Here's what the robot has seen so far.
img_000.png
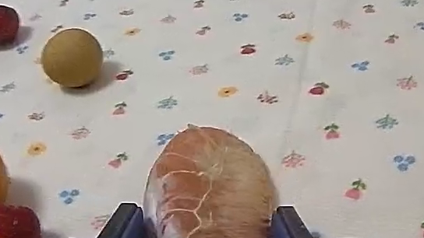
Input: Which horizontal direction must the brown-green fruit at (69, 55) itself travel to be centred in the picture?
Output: right
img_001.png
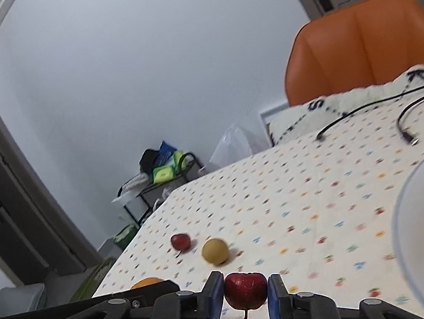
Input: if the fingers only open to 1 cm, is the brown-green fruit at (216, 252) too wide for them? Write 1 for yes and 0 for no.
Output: 1
